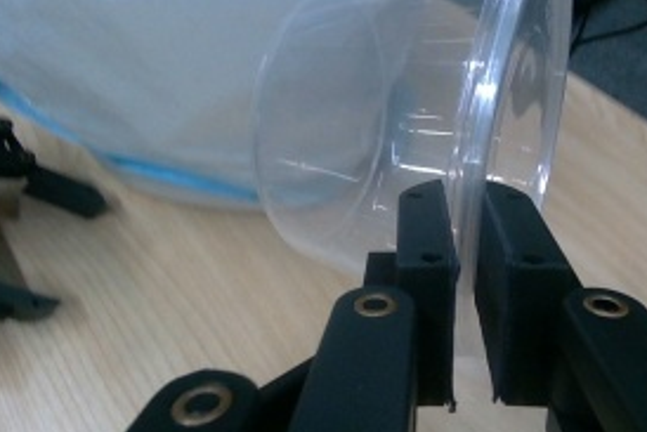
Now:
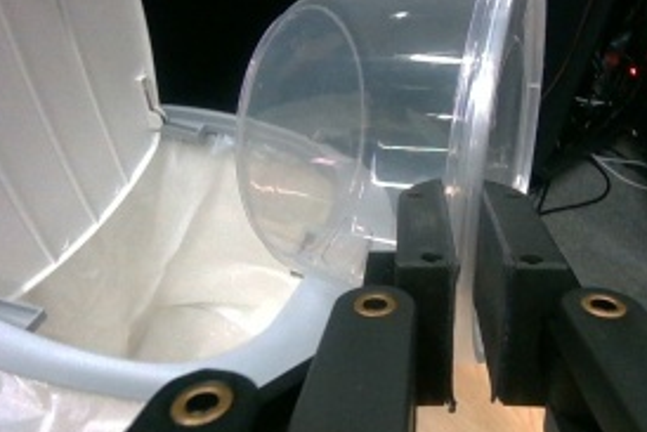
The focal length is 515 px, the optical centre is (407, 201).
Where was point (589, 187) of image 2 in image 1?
[633, 13]
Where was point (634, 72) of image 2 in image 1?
out of view
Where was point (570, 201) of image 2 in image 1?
[612, 28]
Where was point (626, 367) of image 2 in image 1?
on the gripper
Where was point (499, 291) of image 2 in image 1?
on the gripper
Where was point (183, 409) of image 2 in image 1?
on the gripper
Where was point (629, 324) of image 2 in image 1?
on the gripper
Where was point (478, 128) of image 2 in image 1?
moved
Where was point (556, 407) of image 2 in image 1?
on the gripper
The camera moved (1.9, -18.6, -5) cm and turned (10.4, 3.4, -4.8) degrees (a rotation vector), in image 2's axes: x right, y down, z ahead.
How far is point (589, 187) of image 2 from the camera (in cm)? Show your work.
Same point in image 1: (633, 13)
Lens distortion: small
Corrected for the turn = (633, 13) rotated by (-10.4, -3.4, 4.8) degrees = (599, 133)
Shift in y = 133 - 187 = -54 px
Pixels from centre = 133 - 201 = -68 px
Depth = (focal length · move down - pixels from centre · move ahead) / shift = (515 · (-18.6) - (-68) · (-5)) / (-54) = (-9579 - 340) / (-54) = -9919 / (-54) = 183.7 cm
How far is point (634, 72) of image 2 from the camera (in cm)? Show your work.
Same point in image 1: out of view, so can't triangulate
Depth by eye ≈ 185.4 cm
